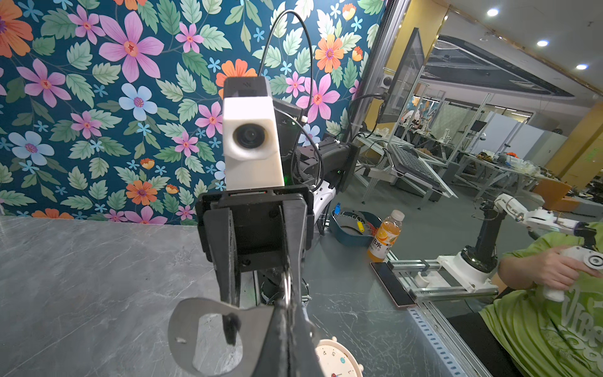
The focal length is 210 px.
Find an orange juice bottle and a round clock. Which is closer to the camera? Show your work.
Orange juice bottle: pixel (390, 228), depth ≈ 73.6 cm
Round clock: pixel (338, 362), depth ≈ 6.1 cm
Comparison: 6.1 < 73.6
Answer: round clock
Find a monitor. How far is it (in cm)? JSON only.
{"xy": [413, 55], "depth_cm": 55.6}
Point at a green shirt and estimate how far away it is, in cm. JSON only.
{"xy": [522, 319], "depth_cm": 69.9}
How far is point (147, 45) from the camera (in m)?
0.515
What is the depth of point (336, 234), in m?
0.854
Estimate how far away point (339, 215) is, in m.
0.911
